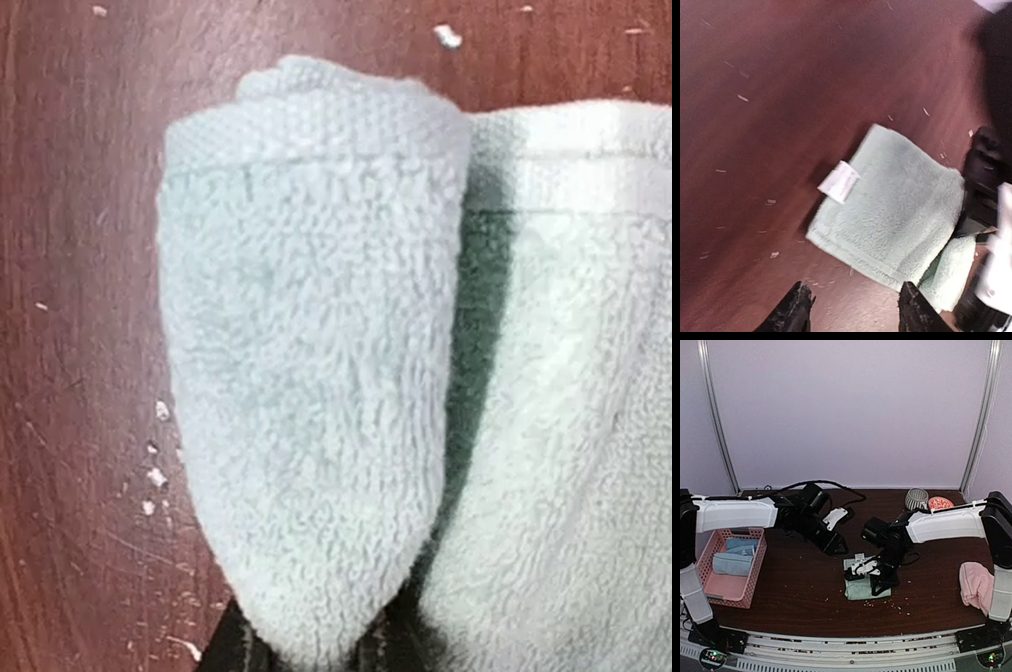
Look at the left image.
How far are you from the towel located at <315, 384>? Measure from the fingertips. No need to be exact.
About 2 in
